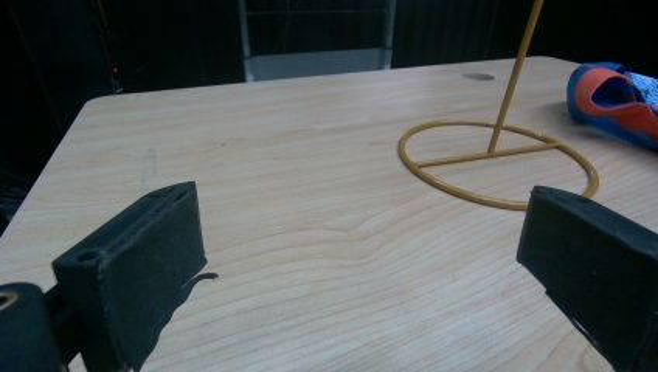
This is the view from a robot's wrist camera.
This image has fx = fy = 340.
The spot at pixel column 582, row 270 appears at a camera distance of 7 cm.
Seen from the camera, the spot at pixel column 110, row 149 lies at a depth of 30 cm.
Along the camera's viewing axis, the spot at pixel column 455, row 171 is 27 cm out.
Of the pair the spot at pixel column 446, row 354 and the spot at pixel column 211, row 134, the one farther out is the spot at pixel column 211, row 134.
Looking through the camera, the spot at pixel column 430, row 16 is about 186 cm away.
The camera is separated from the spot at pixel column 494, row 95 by 45 cm.
